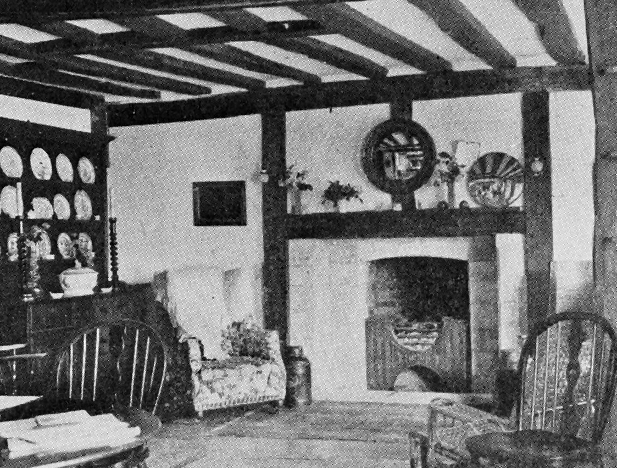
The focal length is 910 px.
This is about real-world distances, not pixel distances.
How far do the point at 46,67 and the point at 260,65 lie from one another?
162 cm

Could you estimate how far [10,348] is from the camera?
6.14 m

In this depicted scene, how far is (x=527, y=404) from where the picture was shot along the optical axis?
3.85 metres

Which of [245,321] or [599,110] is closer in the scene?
[599,110]

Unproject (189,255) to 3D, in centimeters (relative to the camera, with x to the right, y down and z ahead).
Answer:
(-106, 19, 818)

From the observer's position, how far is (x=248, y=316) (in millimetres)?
7436

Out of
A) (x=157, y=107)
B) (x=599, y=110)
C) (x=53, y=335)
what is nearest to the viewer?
(x=599, y=110)

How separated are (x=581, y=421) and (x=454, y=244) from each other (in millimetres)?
3524

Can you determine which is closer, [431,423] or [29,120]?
[431,423]

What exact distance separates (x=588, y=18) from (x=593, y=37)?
0.33ft

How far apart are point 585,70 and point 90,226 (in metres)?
4.20

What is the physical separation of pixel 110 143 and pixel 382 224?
273 centimetres

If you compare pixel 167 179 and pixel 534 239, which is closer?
pixel 534 239

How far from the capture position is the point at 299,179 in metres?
7.74

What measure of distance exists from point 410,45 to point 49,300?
10.3 feet

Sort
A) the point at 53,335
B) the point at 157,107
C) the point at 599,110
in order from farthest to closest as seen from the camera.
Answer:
the point at 157,107 > the point at 53,335 > the point at 599,110

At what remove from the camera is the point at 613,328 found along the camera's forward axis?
11.1ft

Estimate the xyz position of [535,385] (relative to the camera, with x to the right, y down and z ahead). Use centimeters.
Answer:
(95, 64, 376)

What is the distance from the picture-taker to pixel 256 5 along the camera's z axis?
4433 millimetres

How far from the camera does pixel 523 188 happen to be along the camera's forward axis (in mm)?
7042

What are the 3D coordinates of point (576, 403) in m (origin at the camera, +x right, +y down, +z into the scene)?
(1.10, 0.70, 3.67)

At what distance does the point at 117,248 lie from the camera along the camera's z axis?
8374 millimetres

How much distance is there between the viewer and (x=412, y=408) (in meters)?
7.06
